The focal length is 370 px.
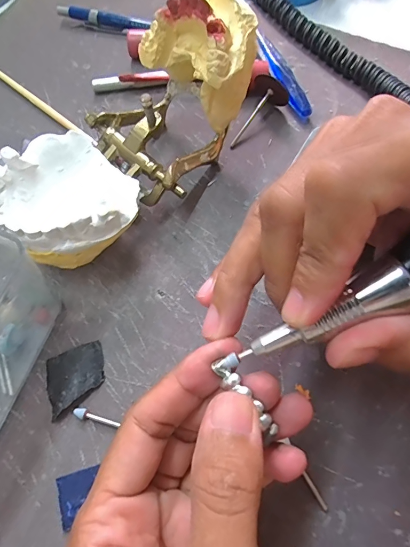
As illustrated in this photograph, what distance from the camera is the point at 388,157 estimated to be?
9.7 cm

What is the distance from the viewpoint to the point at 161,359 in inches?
7.21

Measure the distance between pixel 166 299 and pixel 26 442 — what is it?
3.65 inches

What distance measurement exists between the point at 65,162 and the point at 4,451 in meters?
0.143

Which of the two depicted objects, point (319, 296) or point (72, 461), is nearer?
point (319, 296)

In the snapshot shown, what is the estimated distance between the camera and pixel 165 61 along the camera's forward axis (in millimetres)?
192

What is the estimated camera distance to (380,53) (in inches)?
10.30

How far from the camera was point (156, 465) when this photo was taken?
126 millimetres

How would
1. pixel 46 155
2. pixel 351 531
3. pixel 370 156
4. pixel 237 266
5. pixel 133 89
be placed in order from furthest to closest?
pixel 133 89 → pixel 46 155 → pixel 351 531 → pixel 237 266 → pixel 370 156

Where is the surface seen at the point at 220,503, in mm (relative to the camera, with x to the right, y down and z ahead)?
(4, 60, 96)

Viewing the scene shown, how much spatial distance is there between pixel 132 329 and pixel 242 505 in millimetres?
109

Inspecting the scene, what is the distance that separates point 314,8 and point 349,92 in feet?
0.324

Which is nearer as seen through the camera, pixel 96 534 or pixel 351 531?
pixel 96 534

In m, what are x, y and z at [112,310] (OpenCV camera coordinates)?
(-0.049, 0.019, 0.193)

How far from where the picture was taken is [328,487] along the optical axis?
161mm

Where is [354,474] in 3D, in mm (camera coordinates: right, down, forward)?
(67, 90, 163)

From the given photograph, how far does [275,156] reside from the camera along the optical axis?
23.1cm

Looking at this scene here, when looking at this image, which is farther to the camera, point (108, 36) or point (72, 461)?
point (108, 36)

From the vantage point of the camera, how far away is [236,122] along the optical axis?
0.789ft

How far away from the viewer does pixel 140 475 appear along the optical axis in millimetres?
123

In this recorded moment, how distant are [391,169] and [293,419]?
0.084m

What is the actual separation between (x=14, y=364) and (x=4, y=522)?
0.217ft

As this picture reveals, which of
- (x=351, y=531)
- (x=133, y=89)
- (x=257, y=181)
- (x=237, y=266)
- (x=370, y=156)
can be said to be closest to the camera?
(x=370, y=156)
